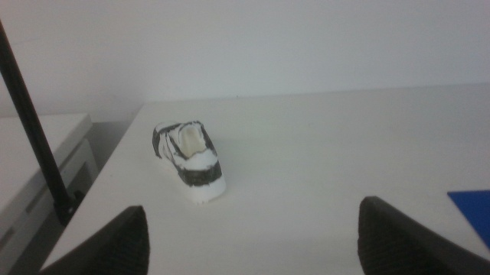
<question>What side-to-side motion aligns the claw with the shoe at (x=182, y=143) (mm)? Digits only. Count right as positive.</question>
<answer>-73</answer>
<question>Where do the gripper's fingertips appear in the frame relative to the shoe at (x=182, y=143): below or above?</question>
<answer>below</answer>
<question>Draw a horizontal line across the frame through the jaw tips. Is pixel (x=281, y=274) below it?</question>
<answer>yes</answer>
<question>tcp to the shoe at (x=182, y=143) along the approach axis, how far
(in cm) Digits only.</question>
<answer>26</answer>
